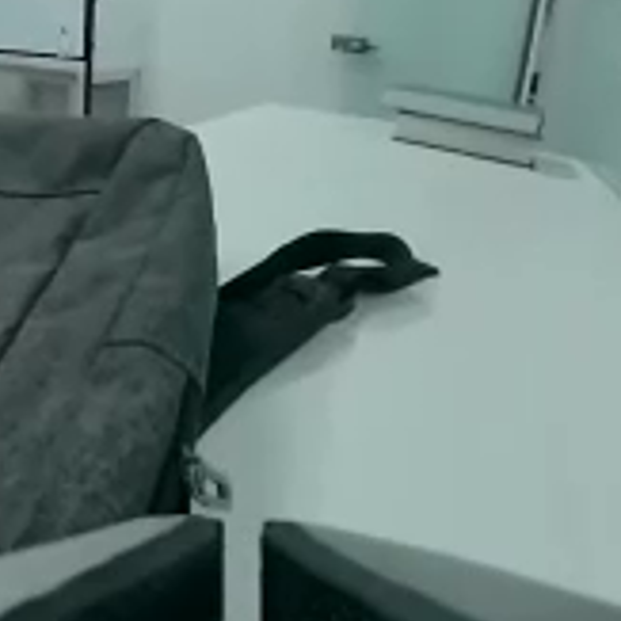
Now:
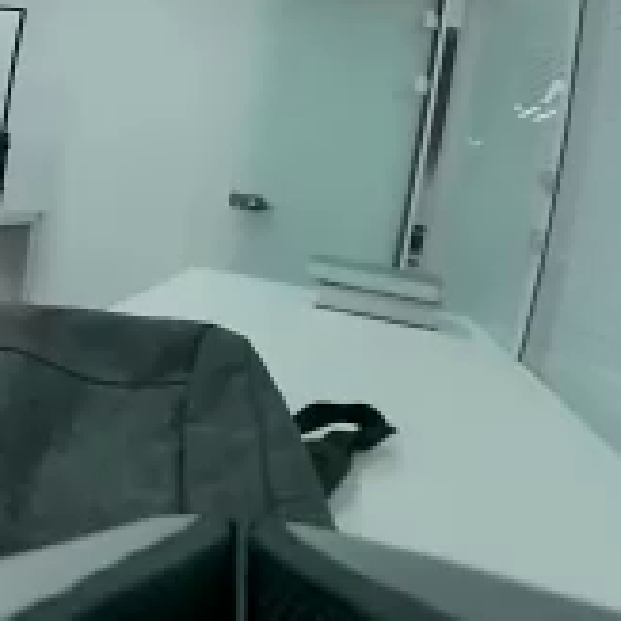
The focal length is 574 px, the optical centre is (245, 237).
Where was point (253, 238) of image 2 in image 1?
[357, 81]
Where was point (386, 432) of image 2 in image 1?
[421, 273]
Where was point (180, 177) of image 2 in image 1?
[280, 20]
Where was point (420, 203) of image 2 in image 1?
[540, 45]
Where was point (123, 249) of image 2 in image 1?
[224, 100]
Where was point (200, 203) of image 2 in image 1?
[302, 48]
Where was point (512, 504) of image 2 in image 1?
[570, 382]
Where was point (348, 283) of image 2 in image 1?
[430, 113]
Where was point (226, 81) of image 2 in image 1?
out of view
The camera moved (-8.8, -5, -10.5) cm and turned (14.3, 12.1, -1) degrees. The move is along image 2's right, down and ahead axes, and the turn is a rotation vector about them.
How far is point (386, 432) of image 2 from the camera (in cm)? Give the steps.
Match in image 1: (421, 273)
Lens distortion: too large to triangulate
Depth by eye ≈ 48.4 cm
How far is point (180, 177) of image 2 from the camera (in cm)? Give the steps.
Match in image 1: (280, 20)
Lens distortion: too large to triangulate
Depth by eye ≈ 320.4 cm
